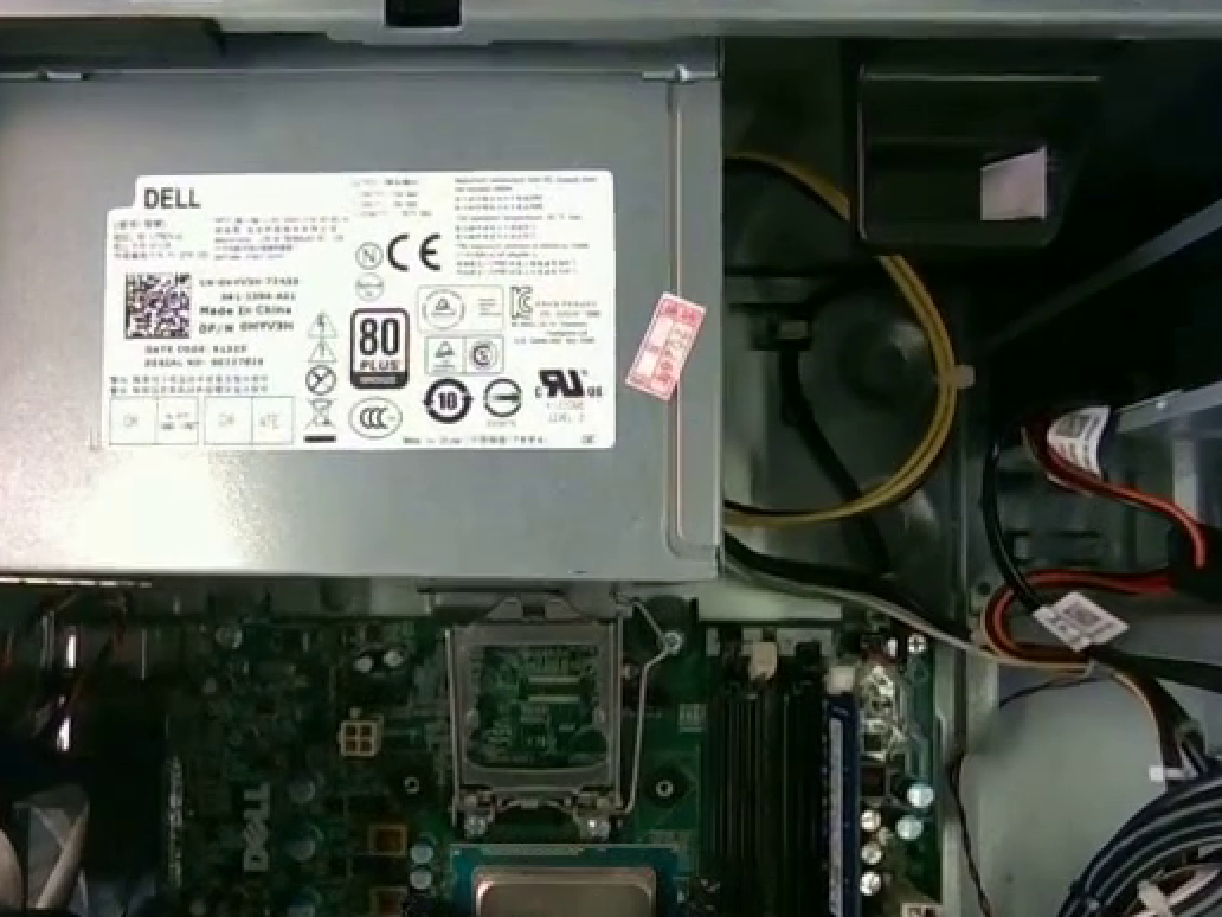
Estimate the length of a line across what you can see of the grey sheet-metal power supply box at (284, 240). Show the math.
True size ≈ 7.9 cm
Edges: (284, 53), (284, 574)
Size in the image = 574 - 53 = 521 px
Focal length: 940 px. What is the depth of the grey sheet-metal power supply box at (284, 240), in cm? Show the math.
Distance = focal length × true size / size in the image = 940 × 7.9 / 521 = 14.3 cm
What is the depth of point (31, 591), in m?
0.205
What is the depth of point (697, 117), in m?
0.141
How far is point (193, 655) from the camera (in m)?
0.282
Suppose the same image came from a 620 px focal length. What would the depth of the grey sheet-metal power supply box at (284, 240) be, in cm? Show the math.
Distance = focal length × true size / size in the image = 620 × 7.9 / 521 = 9.4 cm
